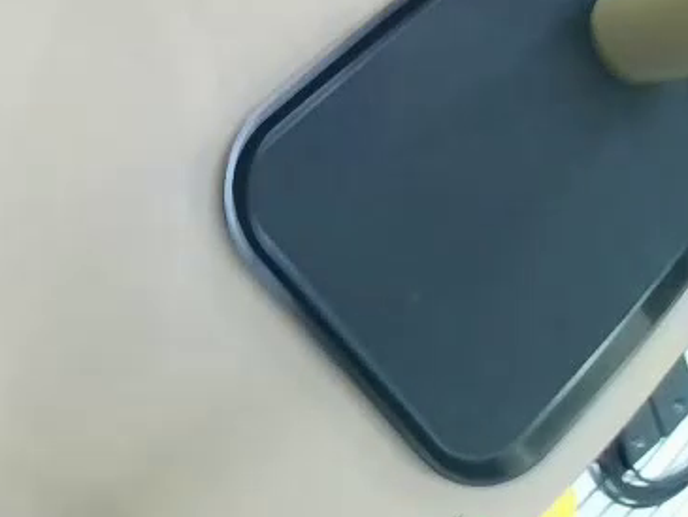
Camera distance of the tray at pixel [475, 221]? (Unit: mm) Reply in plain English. From the viewpoint of this photo, the tray at pixel [475, 221] is 392 mm away.
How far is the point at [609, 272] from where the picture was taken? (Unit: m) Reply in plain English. The estimated depth of the point at [609, 272] from the camera is 0.425 m.
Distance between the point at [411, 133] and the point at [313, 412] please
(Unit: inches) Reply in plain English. The actual distance between the point at [411, 133] and the point at [313, 412] is close to 6.4 in.
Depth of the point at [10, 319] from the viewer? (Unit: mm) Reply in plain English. The camera is separated from the point at [10, 319] by 314 mm.
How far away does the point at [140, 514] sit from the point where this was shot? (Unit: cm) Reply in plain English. The depth of the point at [140, 514] is 33.7 cm.
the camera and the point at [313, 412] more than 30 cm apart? Yep.
